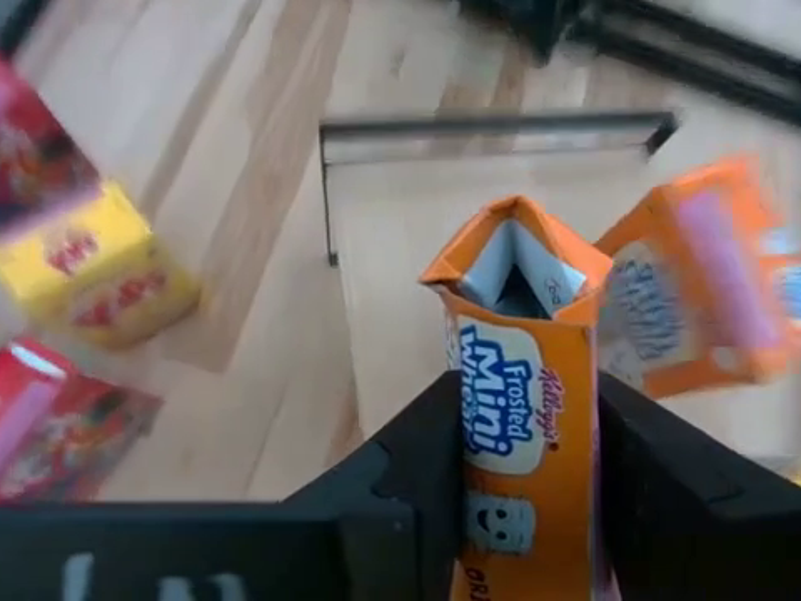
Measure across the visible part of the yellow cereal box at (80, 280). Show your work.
True size ≈ 7.4 cm
Opposite edges: (35, 317), (148, 227)
Size in the image = √((148 − 35)² + (317 − 227)²) = 144 px
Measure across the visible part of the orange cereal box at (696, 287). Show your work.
True size ≈ 7.2 cm
Opposite edges: (651, 192), (742, 383)
Size in the image = √((742 − 651)² + (383 − 192)²) = 212 px
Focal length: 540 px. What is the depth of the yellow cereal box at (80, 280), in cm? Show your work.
Depth = focal length × true size / size in the image = 540 × 7.4 / 144 = 27.8 cm
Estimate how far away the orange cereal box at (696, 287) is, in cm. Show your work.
Depth = focal length × true size / size in the image = 540 × 7.2 / 212 = 18.3 cm
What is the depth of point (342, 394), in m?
0.400
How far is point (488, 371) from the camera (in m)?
0.083
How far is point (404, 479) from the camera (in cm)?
6.4
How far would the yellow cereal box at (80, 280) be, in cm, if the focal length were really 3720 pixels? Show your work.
Depth = focal length × true size / size in the image = 3720 × 7.4 / 144 = 191.2 cm
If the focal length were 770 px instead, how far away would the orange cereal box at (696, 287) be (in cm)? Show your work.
Depth = focal length × true size / size in the image = 770 × 7.2 / 212 = 26.2 cm
